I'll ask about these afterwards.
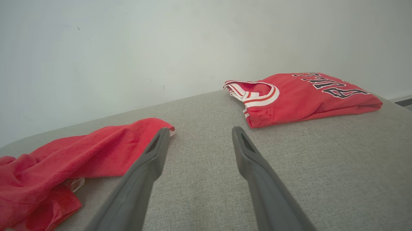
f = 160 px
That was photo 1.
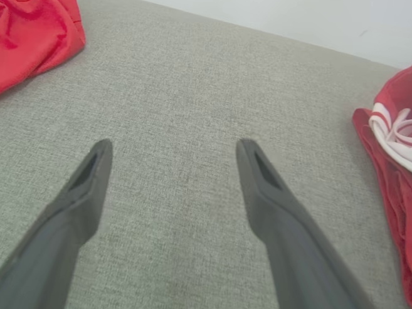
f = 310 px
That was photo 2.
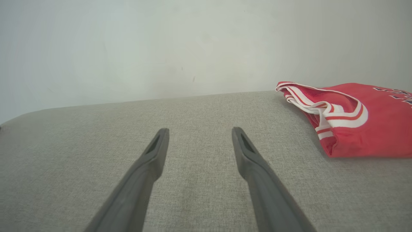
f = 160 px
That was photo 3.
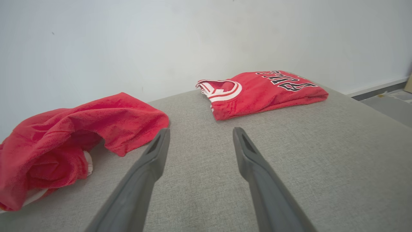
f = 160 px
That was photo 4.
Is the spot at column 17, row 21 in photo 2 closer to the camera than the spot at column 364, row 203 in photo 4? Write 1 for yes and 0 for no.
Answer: 0
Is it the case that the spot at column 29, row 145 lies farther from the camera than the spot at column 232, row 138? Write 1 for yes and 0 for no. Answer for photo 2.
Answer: 0
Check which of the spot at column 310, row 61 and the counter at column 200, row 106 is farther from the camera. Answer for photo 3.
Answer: spot at column 310, row 61
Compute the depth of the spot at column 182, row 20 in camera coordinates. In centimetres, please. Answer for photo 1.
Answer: 48.0
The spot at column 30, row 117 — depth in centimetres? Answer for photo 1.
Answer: 59.5
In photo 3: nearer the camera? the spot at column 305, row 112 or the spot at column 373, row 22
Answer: spot at column 305, row 112
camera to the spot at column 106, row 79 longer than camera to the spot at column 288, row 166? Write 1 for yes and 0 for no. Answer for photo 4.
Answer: 1
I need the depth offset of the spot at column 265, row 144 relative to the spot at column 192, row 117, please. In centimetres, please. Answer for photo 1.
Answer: -9.8
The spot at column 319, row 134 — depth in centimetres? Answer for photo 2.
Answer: 25.8
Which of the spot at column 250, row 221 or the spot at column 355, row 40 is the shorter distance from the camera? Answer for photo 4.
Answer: spot at column 250, row 221
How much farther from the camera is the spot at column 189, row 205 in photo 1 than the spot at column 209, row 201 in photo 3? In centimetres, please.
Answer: 2.4
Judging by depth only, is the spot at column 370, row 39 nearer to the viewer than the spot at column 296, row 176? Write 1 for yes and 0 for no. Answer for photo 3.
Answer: 0
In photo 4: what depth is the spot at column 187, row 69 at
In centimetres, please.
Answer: 58.3
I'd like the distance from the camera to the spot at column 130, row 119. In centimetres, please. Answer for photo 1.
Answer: 37.5
